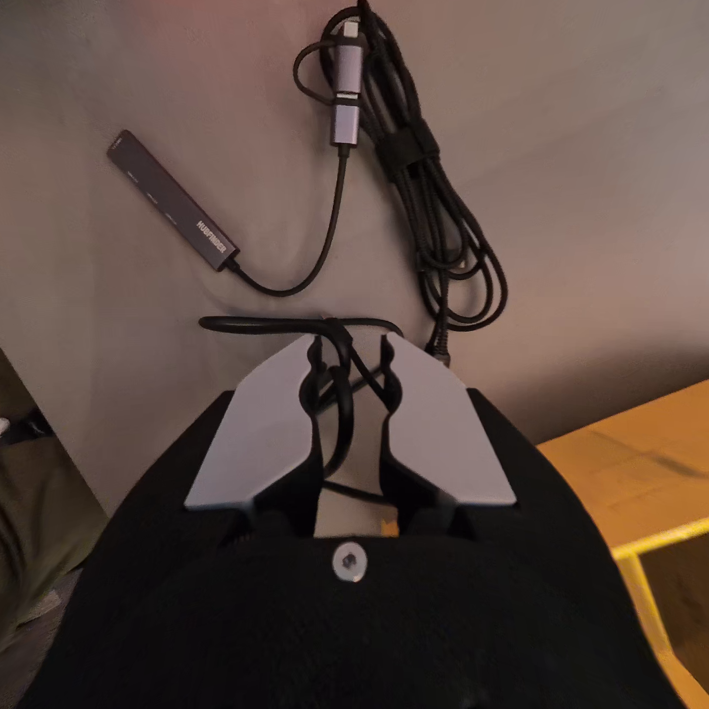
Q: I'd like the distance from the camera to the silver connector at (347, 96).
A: approx. 166 millimetres
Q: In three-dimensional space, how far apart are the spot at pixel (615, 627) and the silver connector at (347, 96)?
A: approx. 227 millimetres
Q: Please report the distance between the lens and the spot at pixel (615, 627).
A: approx. 46 millimetres
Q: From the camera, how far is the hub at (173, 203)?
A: approx. 199 millimetres
